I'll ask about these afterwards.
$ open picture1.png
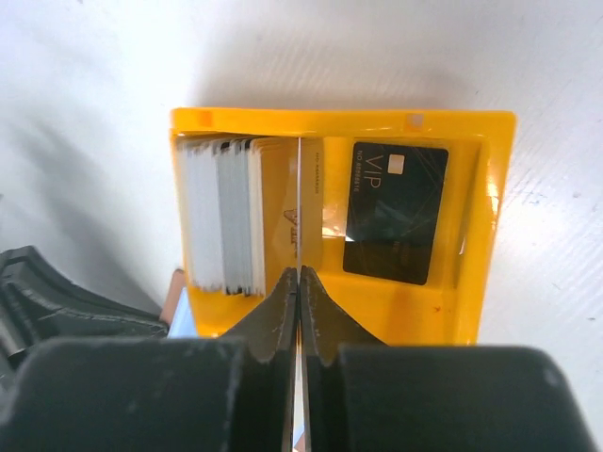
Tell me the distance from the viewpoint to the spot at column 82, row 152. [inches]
11.1 inches.

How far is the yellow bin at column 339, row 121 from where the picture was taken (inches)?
5.4 inches.

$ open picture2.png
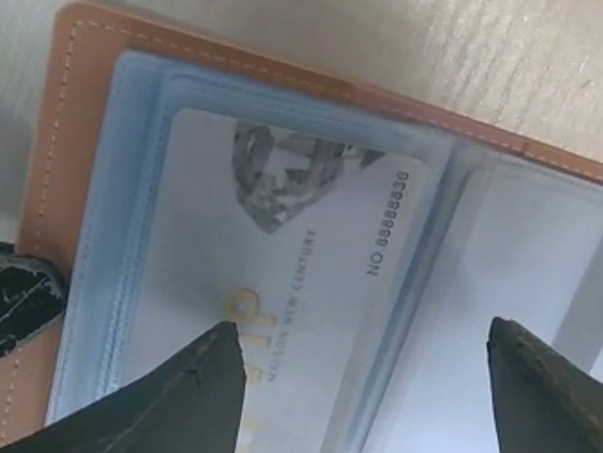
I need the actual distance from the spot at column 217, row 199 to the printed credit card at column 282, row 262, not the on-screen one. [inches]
0.8 inches.

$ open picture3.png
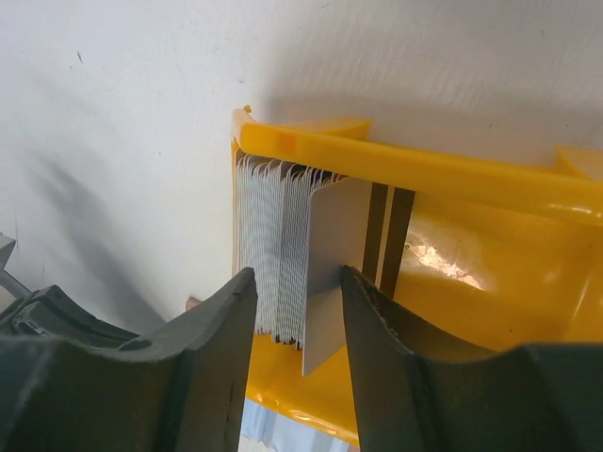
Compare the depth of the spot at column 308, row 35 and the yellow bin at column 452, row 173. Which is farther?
The spot at column 308, row 35.

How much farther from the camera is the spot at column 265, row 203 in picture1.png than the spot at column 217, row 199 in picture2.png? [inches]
1.8 inches.

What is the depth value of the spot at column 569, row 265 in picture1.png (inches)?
8.5 inches.

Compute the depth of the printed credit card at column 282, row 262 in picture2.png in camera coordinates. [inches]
5.9 inches.

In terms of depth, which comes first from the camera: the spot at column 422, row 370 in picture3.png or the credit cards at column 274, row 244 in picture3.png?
The spot at column 422, row 370 in picture3.png.

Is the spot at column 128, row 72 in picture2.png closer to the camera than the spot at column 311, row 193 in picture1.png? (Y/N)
Y.

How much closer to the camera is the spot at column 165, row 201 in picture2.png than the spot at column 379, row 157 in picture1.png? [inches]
2.6 inches.

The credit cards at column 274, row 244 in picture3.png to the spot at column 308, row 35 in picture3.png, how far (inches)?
4.0 inches.

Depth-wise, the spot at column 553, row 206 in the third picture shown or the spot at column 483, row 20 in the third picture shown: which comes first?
The spot at column 553, row 206 in the third picture shown.

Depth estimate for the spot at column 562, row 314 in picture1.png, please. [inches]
8.9 inches.

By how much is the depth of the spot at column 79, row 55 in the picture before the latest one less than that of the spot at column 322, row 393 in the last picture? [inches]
0.8 inches.

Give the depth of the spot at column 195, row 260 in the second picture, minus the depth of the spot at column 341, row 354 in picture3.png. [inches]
-1.0 inches.

